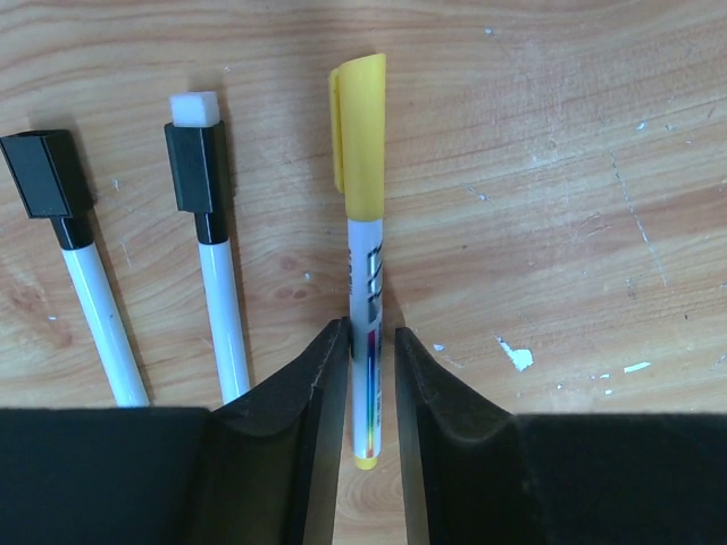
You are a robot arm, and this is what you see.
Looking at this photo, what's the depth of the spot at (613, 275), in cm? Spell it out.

Fourteen centimetres.

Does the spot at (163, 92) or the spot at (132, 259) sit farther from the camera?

The spot at (132, 259).

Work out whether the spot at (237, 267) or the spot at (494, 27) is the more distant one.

The spot at (237, 267).

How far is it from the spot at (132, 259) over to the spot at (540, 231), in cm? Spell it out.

Thirteen centimetres.

